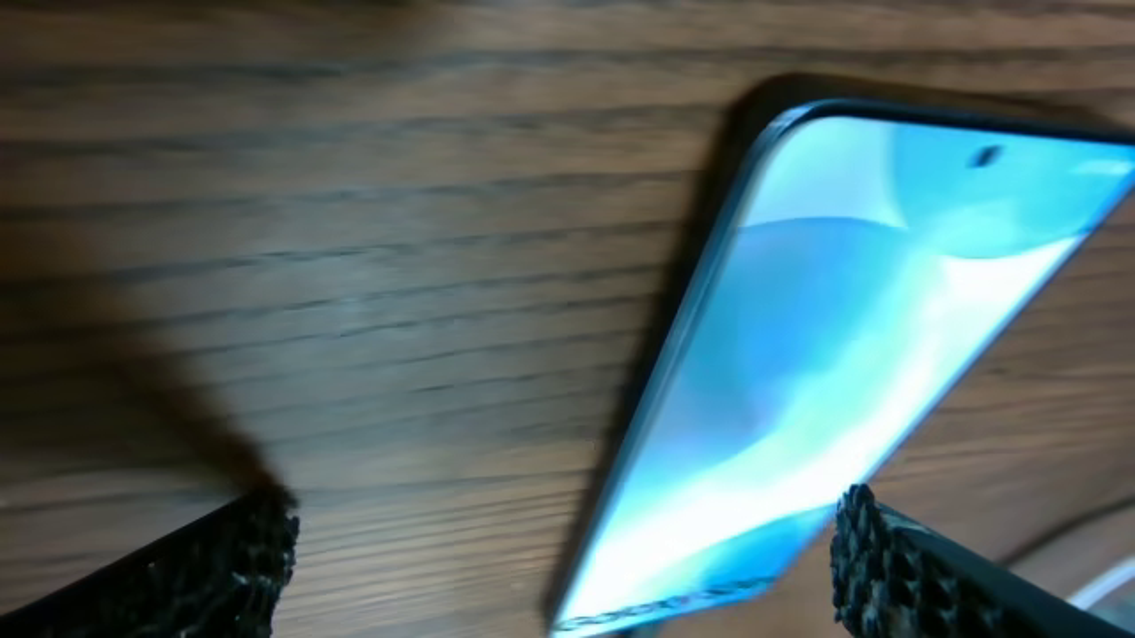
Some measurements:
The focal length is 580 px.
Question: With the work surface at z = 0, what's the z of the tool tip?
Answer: 0.7 inches

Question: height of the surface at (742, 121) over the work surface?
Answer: 0.0 inches

